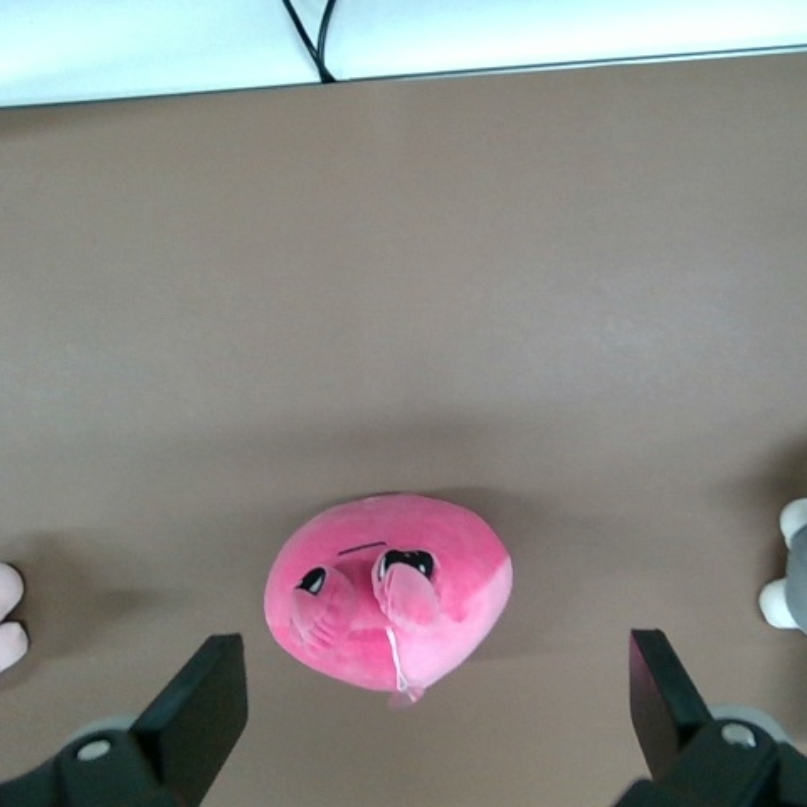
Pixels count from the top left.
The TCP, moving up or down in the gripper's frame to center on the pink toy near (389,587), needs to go 7.8 centimeters down.
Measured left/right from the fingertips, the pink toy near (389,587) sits 4.4 centimeters left.
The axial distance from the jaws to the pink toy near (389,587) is 22.7 centimeters.
